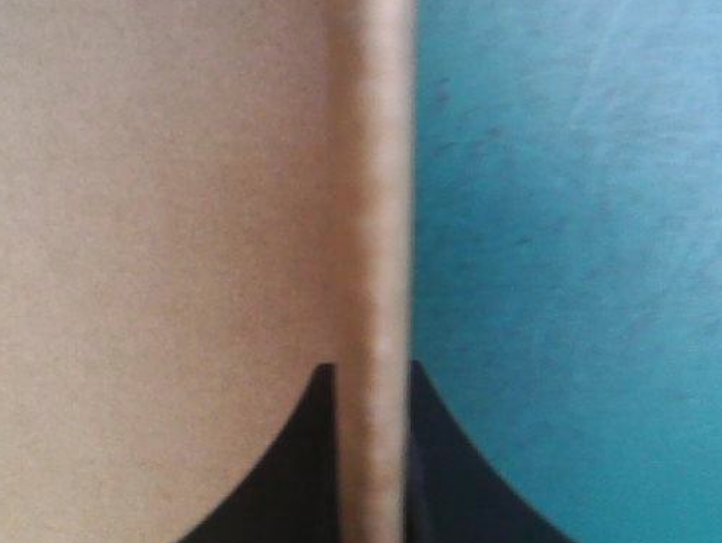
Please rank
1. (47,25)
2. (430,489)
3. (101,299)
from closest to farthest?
(430,489) < (47,25) < (101,299)

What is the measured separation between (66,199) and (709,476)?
0.493 ft

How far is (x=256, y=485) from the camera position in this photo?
0.083 m

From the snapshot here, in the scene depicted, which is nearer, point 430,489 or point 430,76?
point 430,489

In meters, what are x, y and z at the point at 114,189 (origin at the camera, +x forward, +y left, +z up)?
(0.139, 0.048, 0.016)

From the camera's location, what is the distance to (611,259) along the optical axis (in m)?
0.153

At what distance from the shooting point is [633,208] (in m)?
0.149

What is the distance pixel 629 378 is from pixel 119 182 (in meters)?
0.115

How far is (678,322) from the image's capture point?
6.13 inches

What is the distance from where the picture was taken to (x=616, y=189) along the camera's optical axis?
148 millimetres

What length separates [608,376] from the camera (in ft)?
0.530

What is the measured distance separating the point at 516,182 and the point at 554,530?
0.087 meters

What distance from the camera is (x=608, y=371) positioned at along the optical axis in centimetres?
16.1

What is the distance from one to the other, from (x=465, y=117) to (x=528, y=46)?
0.060 ft

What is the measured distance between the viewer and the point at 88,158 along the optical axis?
137mm

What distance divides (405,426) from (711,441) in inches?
3.90

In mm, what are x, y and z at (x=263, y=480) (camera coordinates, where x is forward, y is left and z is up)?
(85, 11, -24)

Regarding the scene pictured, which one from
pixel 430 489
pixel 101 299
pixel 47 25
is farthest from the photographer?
pixel 101 299

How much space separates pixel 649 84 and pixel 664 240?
0.106ft

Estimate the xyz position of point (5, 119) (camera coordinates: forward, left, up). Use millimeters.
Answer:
(135, 67, 29)

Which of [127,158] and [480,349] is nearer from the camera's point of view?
[127,158]

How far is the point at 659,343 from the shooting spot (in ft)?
0.517
